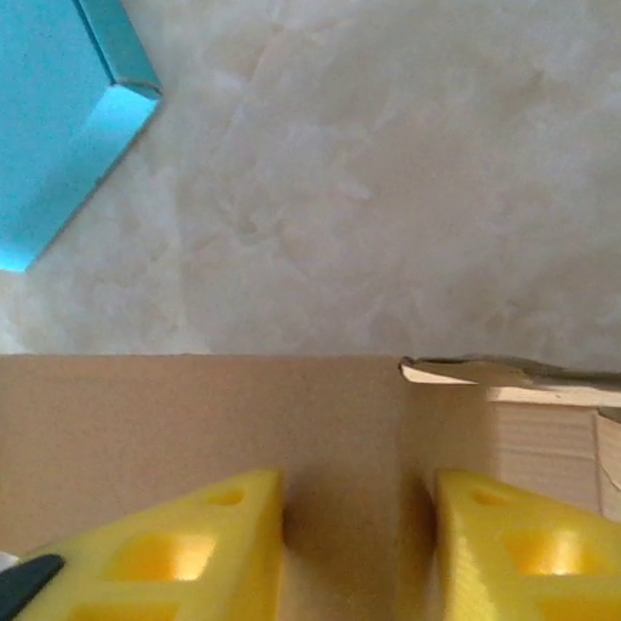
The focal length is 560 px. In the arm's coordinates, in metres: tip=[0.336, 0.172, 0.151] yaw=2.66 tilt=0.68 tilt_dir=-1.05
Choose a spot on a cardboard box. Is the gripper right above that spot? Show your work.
Cardboard box: at (80, 441)
Spot straight below the gripper: (359, 496)
Offset right in the image ≈ -0.072 m
Offset up in the image ≈ -0.004 m
Image right, in the arm's axes = (cos(yaw), sin(yaw)) = (cos(2.66), sin(2.66)) = (-0.886, 0.463)
Image up, in the arm's axes = (-sin(yaw), cos(yaw)) = (-0.463, -0.886)
Move = offset right × image right + offset up × image up = -0.072 × (-0.886, 0.463) + (-0.004) × (-0.463, -0.886) = (0.066, -0.030) m
Goal = tip + move = (0.336, 0.172) + (0.066, -0.030) = (0.402, 0.142) m
Distance to move = √(0.066² + (-0.030)²) = 0.072 m
Lined up (within 0.02 m)? 0.072 ≥ 0.02, so no
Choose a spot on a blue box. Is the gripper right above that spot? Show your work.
Blue box: at (49, 92)
Spot straight below the gripper: (359, 496)
Offset right in the image ≈ -0.284 m
Offset up in the image ≈ 0.122 m
Image right, in the arm's axes = (cos(yaw), sin(yaw)) = (cos(2.66), sin(2.66)) = (-0.886, 0.463)
Image up, in the arm's axes = (-sin(yaw), cos(yaw)) = (-0.463, -0.886)
Move = offset right × image right + offset up × image up = -0.284 × (-0.886, 0.463) + 0.122 × (-0.463, -0.886) = (0.195, -0.240) m
Goal = tip + move = (0.336, 0.172) + (0.195, -0.240) = (0.531, -0.068) m
Distance to move = √(0.195² + (-0.240)²) = 0.309 m
Lined up (within 0.02 m)? 0.309 ≥ 0.02, so no
